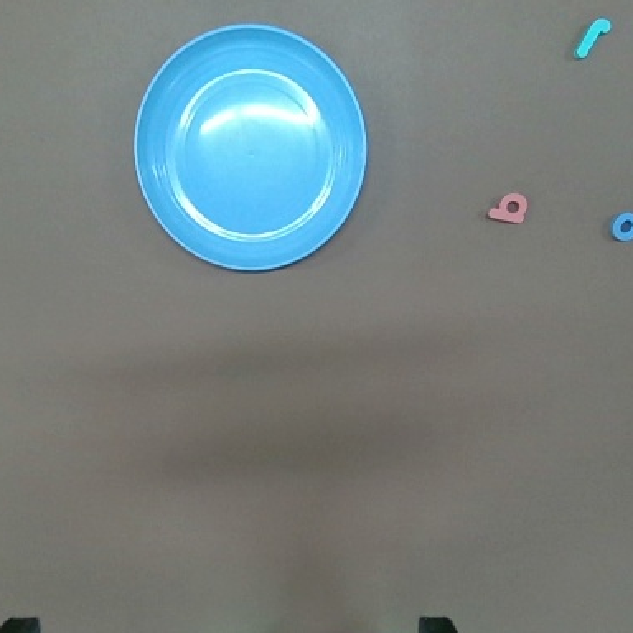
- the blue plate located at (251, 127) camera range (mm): 552
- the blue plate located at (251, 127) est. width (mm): 197
